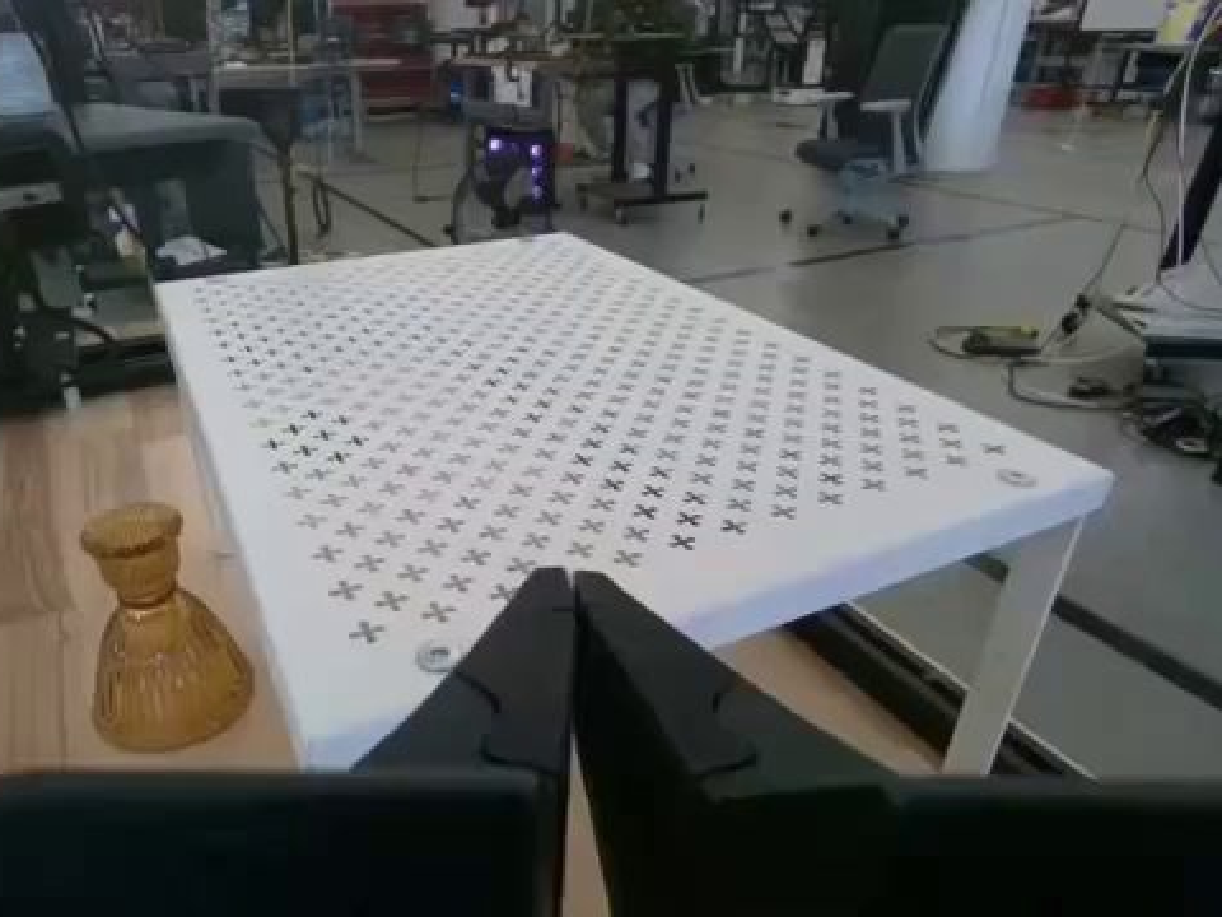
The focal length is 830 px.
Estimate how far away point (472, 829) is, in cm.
3.5
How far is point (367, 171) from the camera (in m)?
4.74
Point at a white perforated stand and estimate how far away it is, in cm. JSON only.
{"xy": [487, 411], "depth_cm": 26.2}
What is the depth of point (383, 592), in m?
0.18
